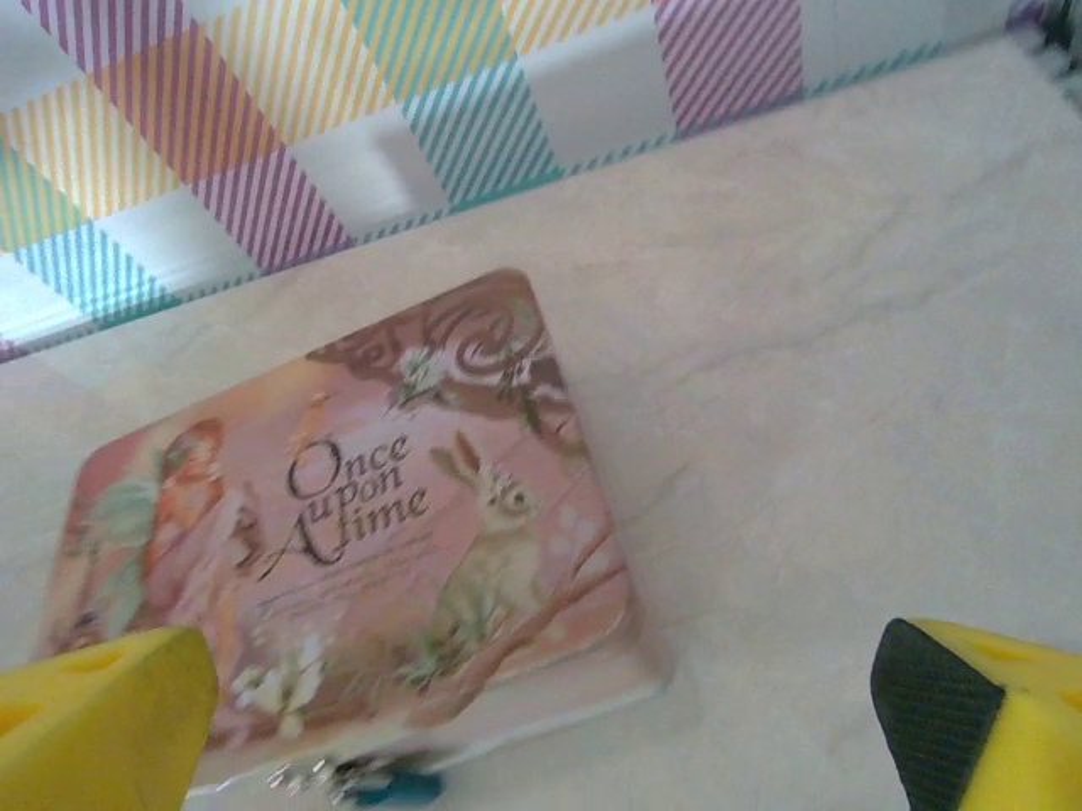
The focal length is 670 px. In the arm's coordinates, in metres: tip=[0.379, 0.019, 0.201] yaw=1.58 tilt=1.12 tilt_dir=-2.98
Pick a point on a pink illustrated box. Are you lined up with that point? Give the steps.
Pink illustrated box: at (377, 522)
Spot straight below the gripper: (711, 798)
Gap right in the picture ≈ -0.099 m
Gap up in the picture ≈ 0.087 m
Picture right, in the arm's axes = (cos(yaw), sin(yaw)) = (cos(1.58), sin(1.58)) = (-0.009, 1.000)
Picture up, in the arm's axes = (-sin(yaw), cos(yaw)) = (-1.000, -0.009)
Move = gap right · picture right + gap up · picture up = -0.099 · (-0.009, 1.000) + 0.087 · (-1.000, -0.009) = (-0.086, -0.100) m
Target = tip + move = (0.379, 0.019) + (-0.086, -0.100) = (0.293, -0.081) m
Distance to move = √((-0.086)² + (-0.100)²) = 0.132 m
Lined up (within 0.02 m)? 0.132 ≥ 0.02, so no
